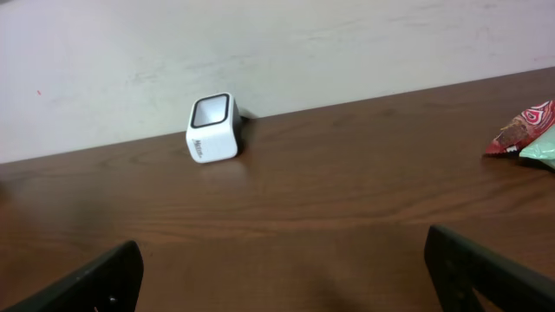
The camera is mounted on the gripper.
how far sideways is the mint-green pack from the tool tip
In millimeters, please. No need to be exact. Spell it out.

Right two hundred eighty-three millimetres

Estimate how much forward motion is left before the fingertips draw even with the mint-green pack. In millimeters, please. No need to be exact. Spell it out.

Two hundred five millimetres

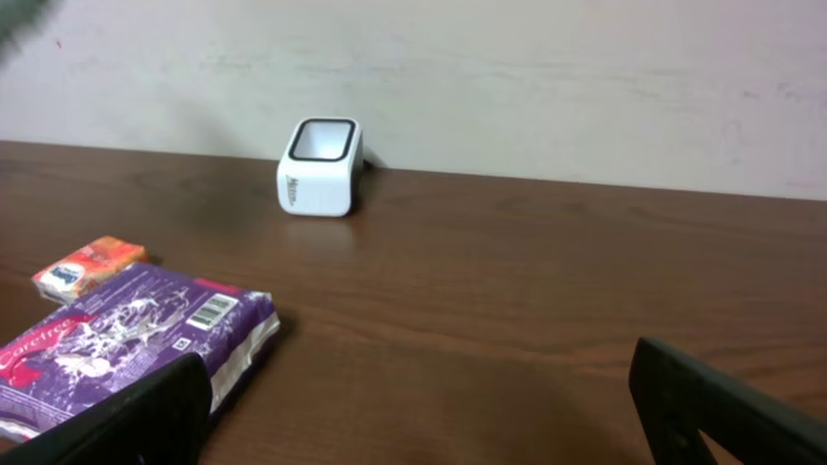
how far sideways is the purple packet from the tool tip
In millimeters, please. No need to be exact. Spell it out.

Left one hundred sixty millimetres

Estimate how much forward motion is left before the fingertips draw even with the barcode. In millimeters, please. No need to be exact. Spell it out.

One hundred sixty-three millimetres

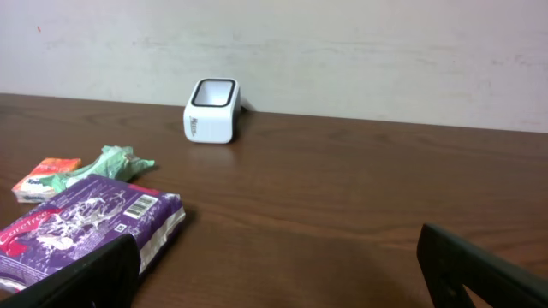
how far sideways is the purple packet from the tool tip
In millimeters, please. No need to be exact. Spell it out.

Left one hundred sixty millimetres

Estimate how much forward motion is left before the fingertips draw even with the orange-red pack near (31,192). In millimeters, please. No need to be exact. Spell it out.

Two hundred twenty-six millimetres

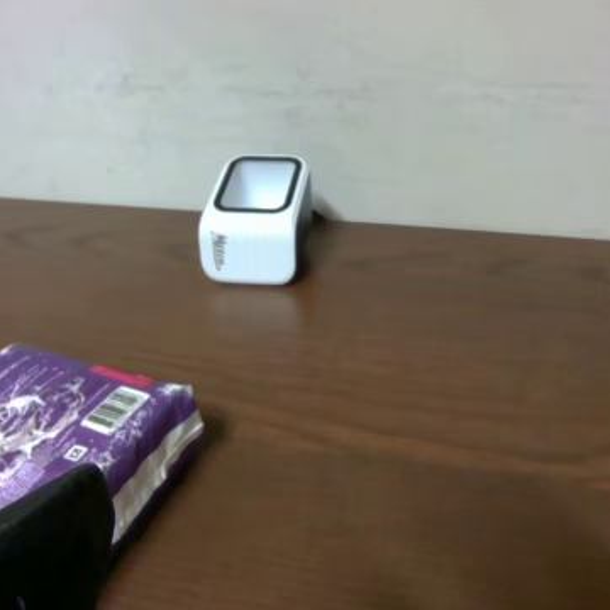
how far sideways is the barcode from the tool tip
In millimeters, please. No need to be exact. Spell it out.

Left one hundred thirty-two millimetres

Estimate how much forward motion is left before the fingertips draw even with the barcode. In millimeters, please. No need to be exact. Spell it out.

One hundred forty-six millimetres

